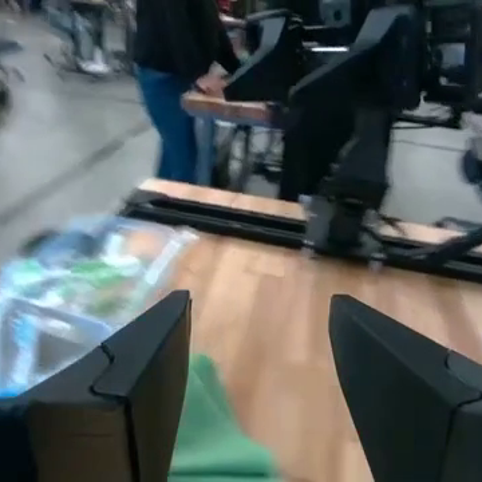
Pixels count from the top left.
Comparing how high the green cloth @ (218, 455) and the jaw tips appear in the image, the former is lower.
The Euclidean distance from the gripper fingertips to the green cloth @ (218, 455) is 31.0 cm.
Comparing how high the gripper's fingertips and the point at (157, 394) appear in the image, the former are higher.
